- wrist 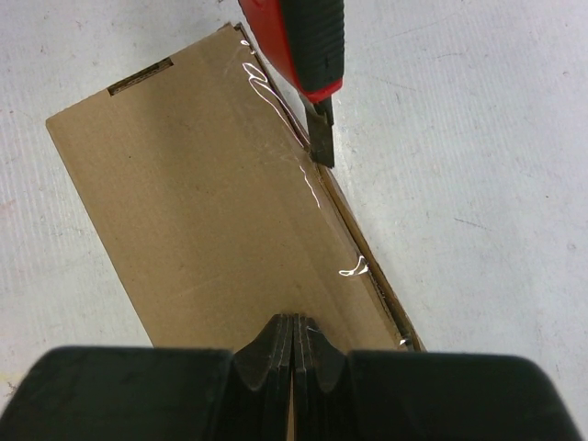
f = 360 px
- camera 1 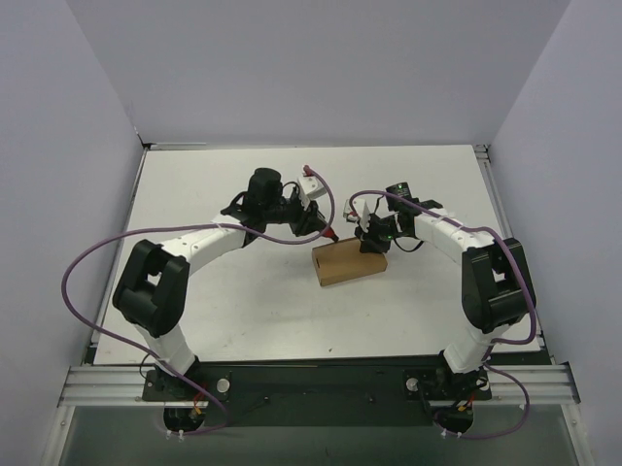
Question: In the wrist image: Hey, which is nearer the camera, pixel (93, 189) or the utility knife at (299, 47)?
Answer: the utility knife at (299, 47)

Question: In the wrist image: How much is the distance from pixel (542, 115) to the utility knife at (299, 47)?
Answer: 17.4 centimeters

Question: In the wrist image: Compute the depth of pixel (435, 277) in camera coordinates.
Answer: 19.4 centimeters

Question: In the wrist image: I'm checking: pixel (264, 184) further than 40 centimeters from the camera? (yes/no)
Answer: no

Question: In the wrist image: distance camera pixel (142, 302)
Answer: 14.8 centimeters

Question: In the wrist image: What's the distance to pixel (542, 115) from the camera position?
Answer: 19.6 centimeters

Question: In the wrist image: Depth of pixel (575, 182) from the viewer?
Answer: 19.5 centimeters

